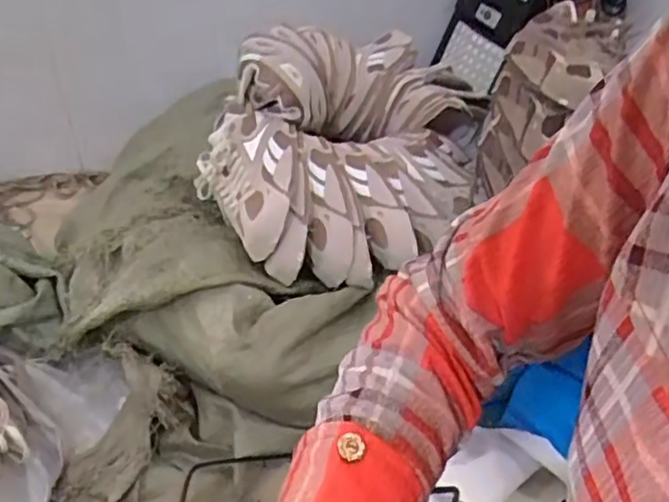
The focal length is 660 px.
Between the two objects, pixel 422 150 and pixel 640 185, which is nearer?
pixel 640 185

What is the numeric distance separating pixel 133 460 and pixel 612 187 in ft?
2.441

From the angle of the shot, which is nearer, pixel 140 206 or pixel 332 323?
pixel 332 323

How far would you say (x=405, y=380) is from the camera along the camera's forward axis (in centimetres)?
31.6

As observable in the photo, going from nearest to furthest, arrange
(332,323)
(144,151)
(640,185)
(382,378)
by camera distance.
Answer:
(640,185), (382,378), (332,323), (144,151)

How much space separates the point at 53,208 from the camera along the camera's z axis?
135.1 centimetres

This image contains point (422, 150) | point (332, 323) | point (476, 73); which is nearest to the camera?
point (332, 323)

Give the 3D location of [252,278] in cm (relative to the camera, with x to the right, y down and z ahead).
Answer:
(-10.6, 3.5, 85.2)

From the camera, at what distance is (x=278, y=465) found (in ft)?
2.818

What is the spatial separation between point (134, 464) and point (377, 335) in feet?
1.979

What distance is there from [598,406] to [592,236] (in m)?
0.068

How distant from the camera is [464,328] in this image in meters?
0.327

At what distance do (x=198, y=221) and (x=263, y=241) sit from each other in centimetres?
18.5

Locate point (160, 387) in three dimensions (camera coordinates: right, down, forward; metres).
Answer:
(-0.223, 0.174, 0.846)

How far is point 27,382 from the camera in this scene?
2.926ft

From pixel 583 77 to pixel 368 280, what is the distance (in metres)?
0.362

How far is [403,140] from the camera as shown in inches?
39.59

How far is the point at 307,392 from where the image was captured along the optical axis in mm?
806

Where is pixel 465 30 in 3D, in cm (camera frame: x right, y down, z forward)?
(29.2, -49.1, 147.1)

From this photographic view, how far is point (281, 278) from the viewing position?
85.2cm

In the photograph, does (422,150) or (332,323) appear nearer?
(332,323)

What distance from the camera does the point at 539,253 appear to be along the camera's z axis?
284 millimetres

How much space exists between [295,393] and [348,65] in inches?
21.41
